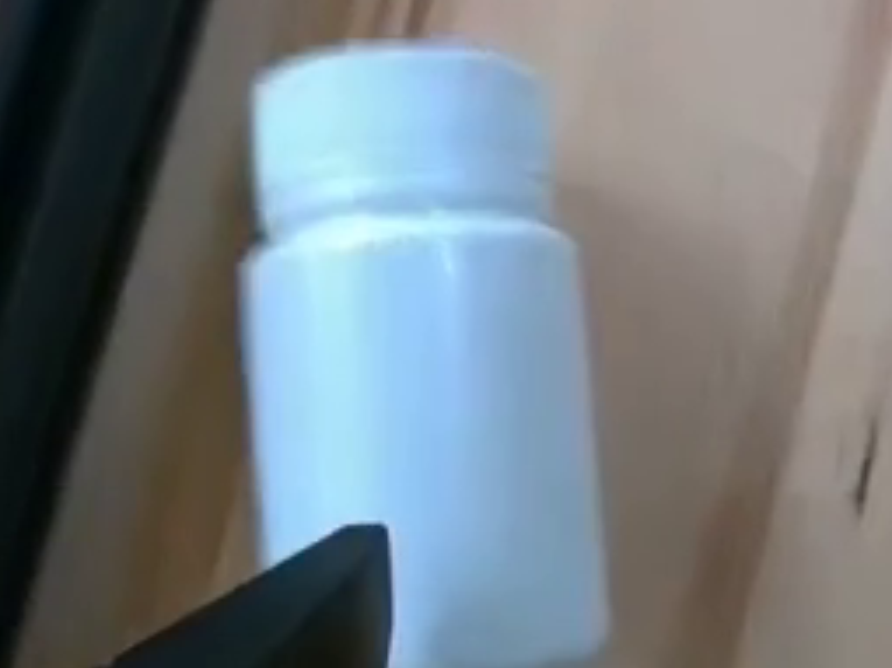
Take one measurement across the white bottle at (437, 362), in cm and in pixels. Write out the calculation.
Real span ~ 3.9 cm
Endpoints: (250, 380), (584, 349)
Span in pixels = sqrt((584 - 250)**2 + (380 - 349)**2) = 335 px
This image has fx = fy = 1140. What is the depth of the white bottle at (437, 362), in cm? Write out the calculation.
Distance from the camera = focal length * real span / span in pixels = 1140 * 3.9 / 335 = 13.3 cm
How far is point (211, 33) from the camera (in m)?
0.16
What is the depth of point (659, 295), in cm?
16.3
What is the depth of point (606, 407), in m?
0.16
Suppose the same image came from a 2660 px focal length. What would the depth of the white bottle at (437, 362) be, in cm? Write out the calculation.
Distance from the camera = focal length * real span / span in pixels = 2660 * 3.9 / 335 = 31.0 cm
